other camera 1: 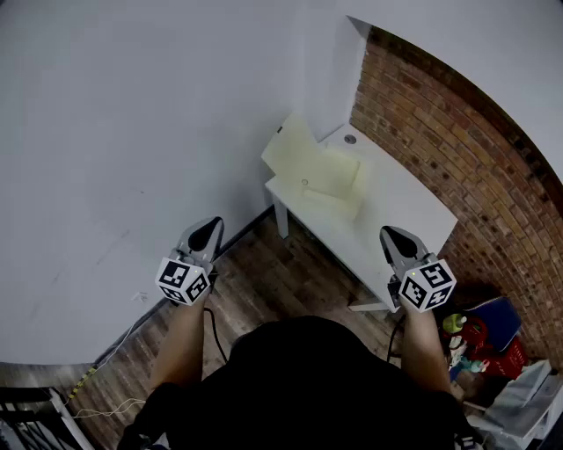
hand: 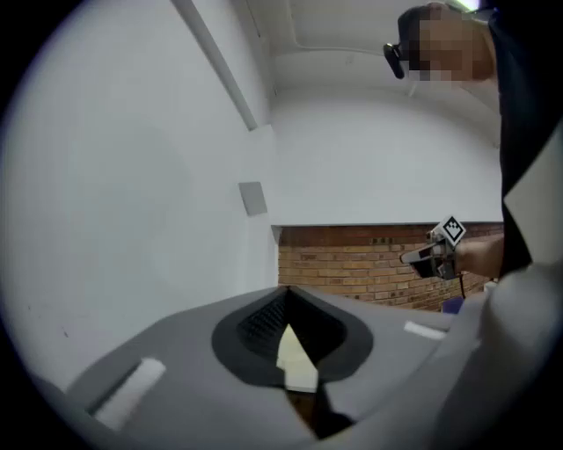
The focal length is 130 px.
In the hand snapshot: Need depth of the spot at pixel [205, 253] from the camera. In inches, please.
20.5
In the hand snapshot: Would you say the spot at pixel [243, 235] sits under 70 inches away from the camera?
Yes
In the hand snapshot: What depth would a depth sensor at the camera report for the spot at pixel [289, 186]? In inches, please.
36.7
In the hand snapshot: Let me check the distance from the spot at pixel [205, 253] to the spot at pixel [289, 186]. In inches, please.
27.1
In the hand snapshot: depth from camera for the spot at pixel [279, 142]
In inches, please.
40.8
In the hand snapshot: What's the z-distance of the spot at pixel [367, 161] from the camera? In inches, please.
33.1
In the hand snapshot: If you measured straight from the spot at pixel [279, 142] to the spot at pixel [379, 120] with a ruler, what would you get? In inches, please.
38.6
